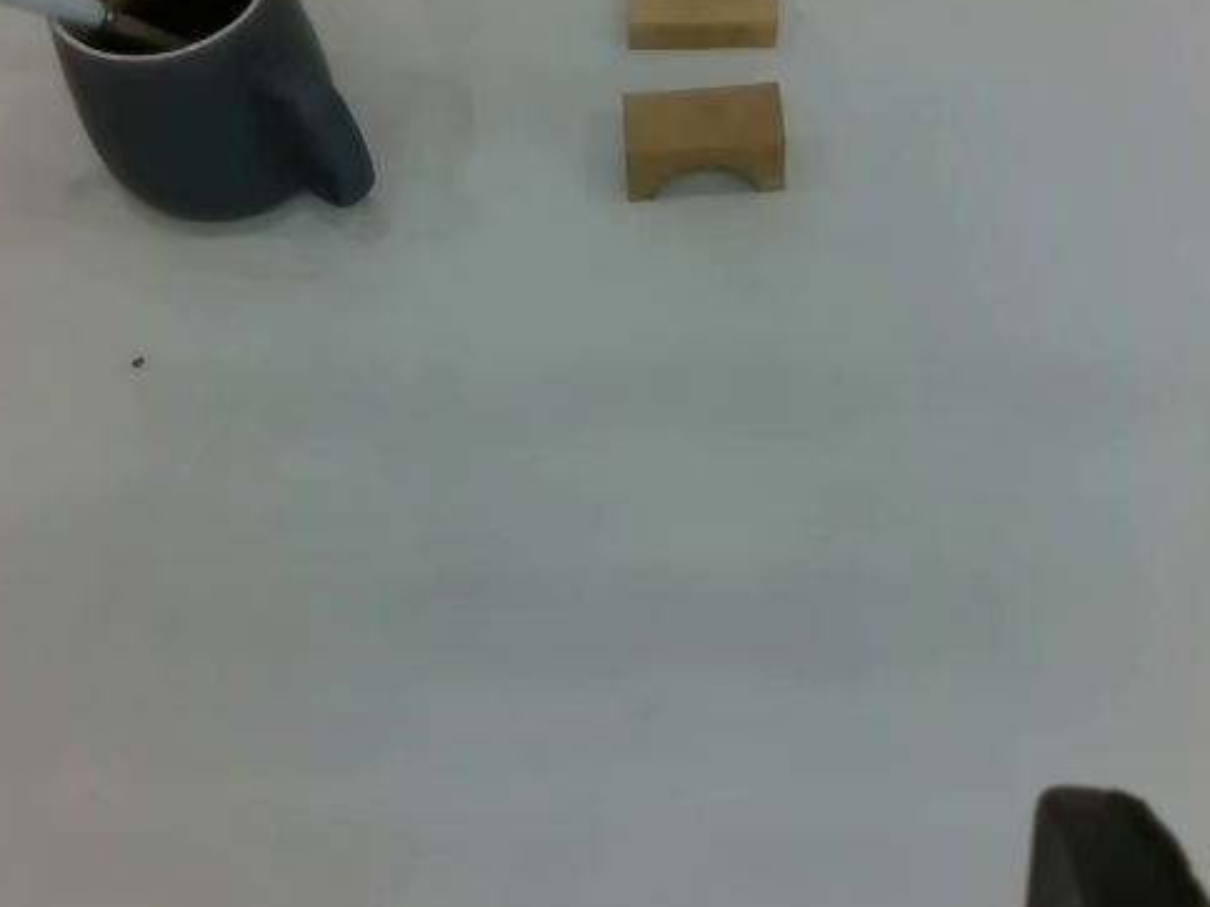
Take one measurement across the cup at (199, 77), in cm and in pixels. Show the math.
True span ≈ 8.8 cm
Endpoints: (86, 129), (311, 27)
Span in the image = sqrt((311 - 86)^2 + (129 - 27)^2) = 247 px
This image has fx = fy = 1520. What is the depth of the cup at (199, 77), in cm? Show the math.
Distance from the camera = focal length * true span / span in the image = 1520 * 8.8 / 247 = 54.2 cm
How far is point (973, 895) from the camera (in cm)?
45.3
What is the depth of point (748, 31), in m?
0.61
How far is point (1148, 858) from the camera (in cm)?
10.9
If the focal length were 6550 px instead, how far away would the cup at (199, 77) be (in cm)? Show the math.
Distance from the camera = focal length * true span / span in the image = 6550 * 8.8 / 247 = 233.4 cm
